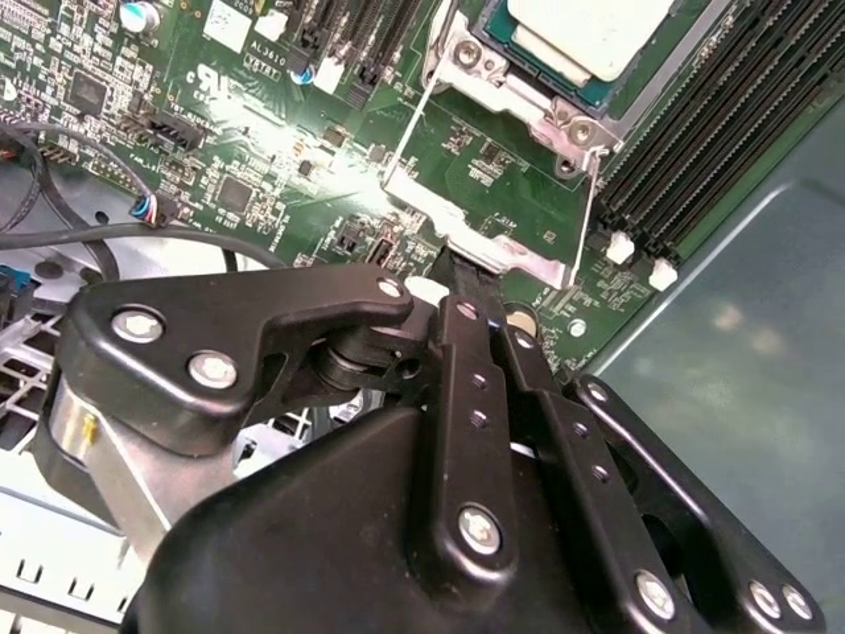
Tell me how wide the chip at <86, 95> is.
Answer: 0.012 m
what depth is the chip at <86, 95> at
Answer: 0.182 m
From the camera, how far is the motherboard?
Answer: 0.177 m
